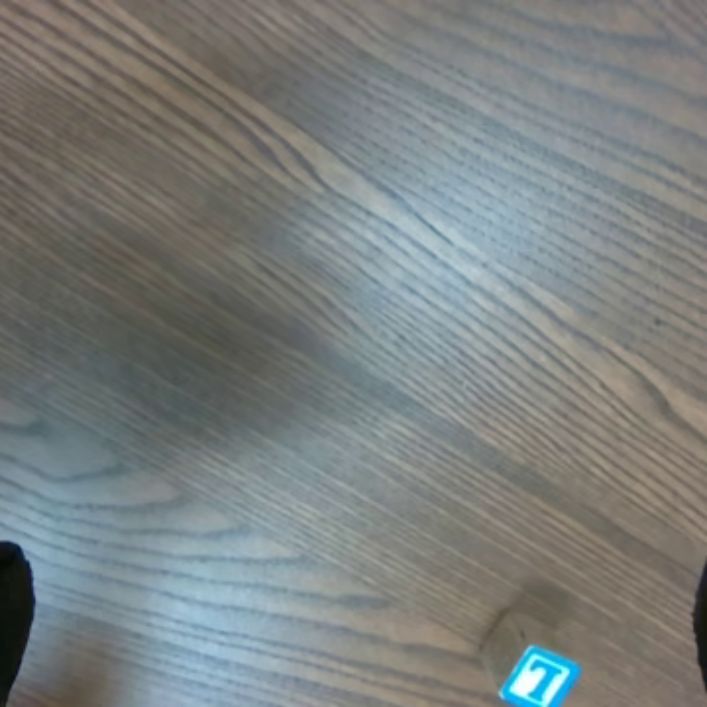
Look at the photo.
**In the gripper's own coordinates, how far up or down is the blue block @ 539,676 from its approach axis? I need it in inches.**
7.5 inches down

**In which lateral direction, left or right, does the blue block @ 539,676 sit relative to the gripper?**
Right

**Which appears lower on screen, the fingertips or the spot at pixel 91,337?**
The fingertips

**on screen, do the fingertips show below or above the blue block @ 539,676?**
Above

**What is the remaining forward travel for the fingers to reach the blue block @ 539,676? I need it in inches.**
5.1 inches

